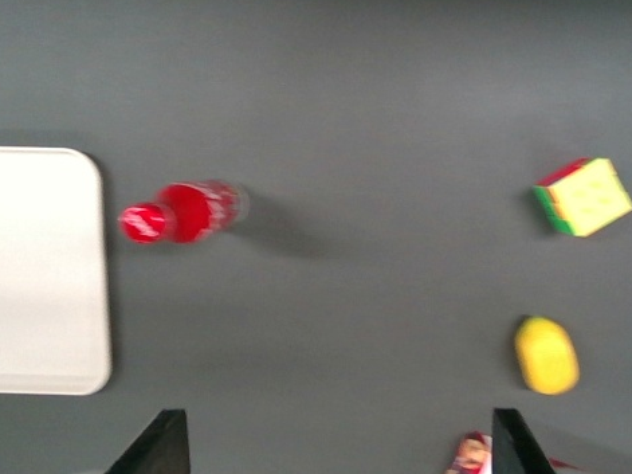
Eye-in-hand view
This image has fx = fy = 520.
[INFO] the spot at (x=451, y=360) camera depth: 54.9 cm
[INFO] the spot at (x=560, y=81) distance to camera: 50.0 cm
[INFO] depth at the spot at (x=121, y=44): 54.1 cm
[INFO] Euclidean distance the spot at (x=121, y=44) to the spot at (x=43, y=179): 16.1 cm
